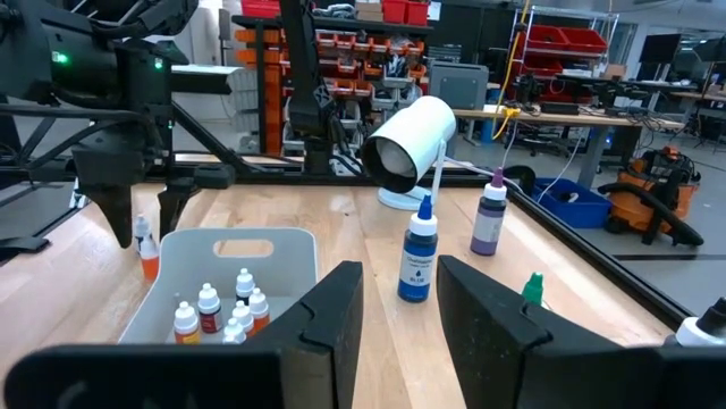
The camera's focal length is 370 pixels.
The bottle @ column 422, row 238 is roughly 3.0 centimetres across.
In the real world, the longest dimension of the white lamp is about 18.0 centimetres.
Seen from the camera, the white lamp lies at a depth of 51.7 centimetres.
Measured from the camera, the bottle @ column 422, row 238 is 35.5 centimetres away.
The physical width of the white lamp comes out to 12.2 centimetres.
